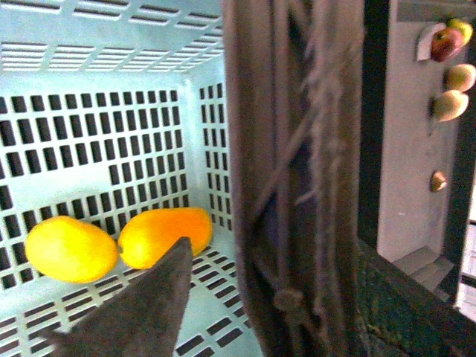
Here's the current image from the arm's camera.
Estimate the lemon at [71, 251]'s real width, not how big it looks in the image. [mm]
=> 54 mm
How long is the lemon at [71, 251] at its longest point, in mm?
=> 80 mm
